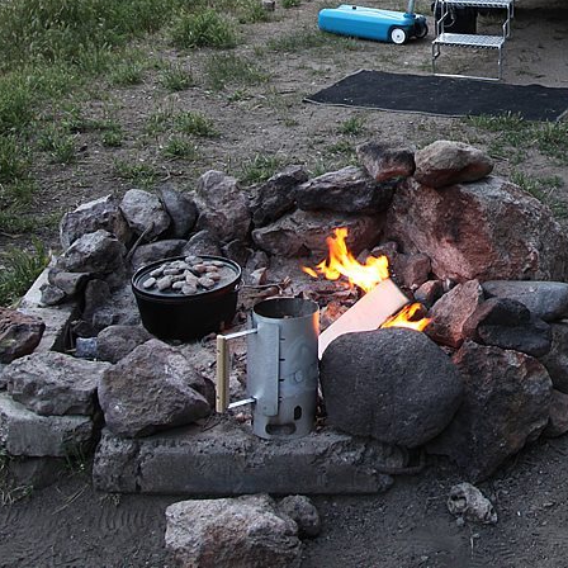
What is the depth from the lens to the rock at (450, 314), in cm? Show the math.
Edge pixels: (473, 279), (446, 346)
Actual size across the line of sight ~ 24.2 cm
Apparent size = sqrt((473 - 446)**2 + (346 - 279)**2) = 72 px
Focal length ~ 1130 px
Distance from the camera = focal length * actual size / apparent size = 1130 * 24.2 / 72 = 379.8 cm
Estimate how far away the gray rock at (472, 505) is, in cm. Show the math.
Edge pixels: (446, 505), (493, 505)
Actual size across the line of sight ~ 13.8 cm
Apparent size = 493 - 446 = 47 px
Distance from the camera = focal length * actual size / apparent size = 1130 * 13.8 / 47 = 331.8 cm
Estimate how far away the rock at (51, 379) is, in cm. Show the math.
Edge pixels: (6, 373), (97, 394)
Actual size across the line of sight ~ 28.9 cm
Apparent size = sqrt((97 - 6)**2 + (394 - 373)**2) = 93 px
Distance from the camera = focal length * actual size / apparent size = 1130 * 28.9 / 93 = 351.2 cm
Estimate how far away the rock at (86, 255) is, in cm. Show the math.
Edge pixels: (56, 259), (124, 259)
Actual size across the line of sight ~ 25.1 cm
Apparent size = 124 - 56 = 68 px
Distance from the camera = focal length * actual size / apparent size = 1130 * 25.1 / 68 = 417.1 cm
